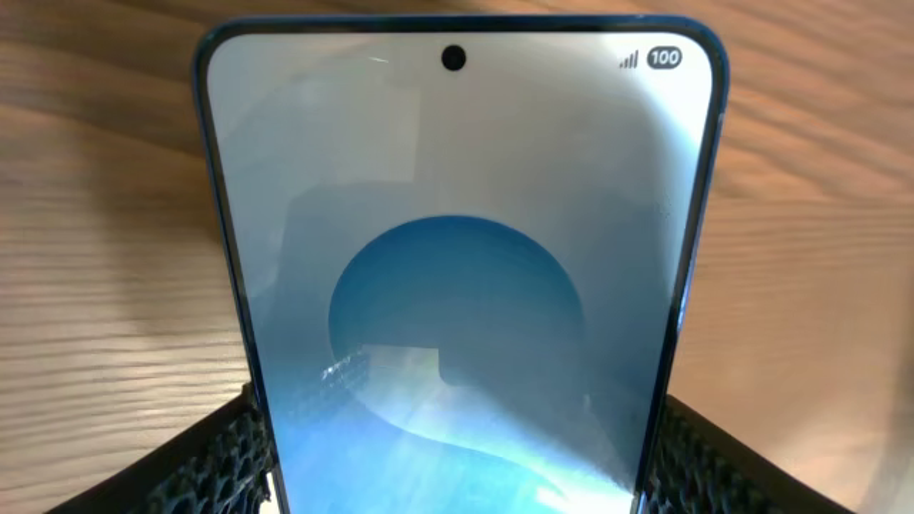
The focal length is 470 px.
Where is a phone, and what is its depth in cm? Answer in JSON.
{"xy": [461, 157], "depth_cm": 7.1}
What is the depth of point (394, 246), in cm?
7.7
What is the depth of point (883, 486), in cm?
35.2
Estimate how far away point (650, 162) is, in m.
0.07
